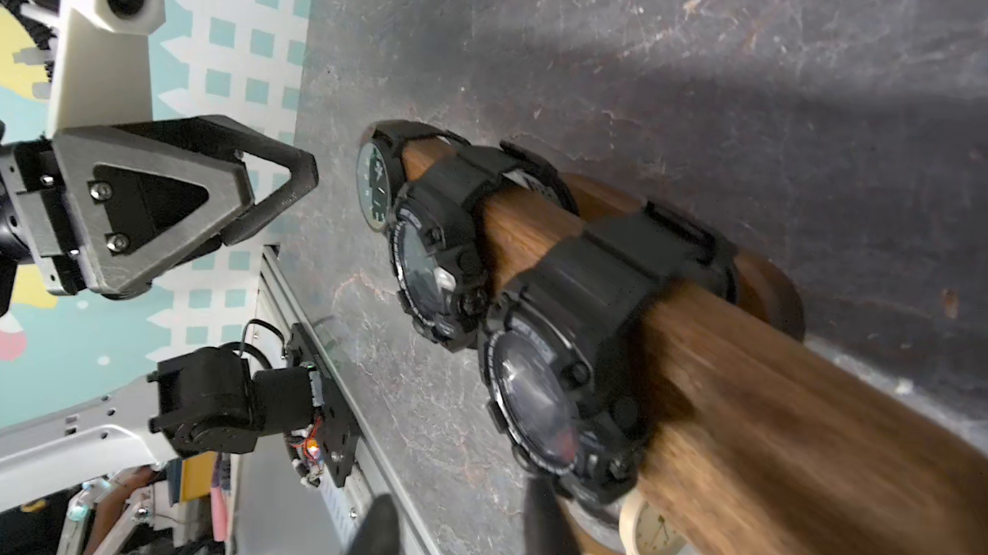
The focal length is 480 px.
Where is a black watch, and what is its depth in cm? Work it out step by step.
Pixel: (562, 315)
Endpoints: (524, 466), (664, 207)
Span in pixels = √((664 − 524)² + (466 − 207)²) = 294 px
Real span ≈ 7.7 cm
Depth = focal length × real span / span in pixels = 480 × 7.7 / 294 = 12.6 cm
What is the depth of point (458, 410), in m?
0.323
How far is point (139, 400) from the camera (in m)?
0.423
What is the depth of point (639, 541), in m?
0.175
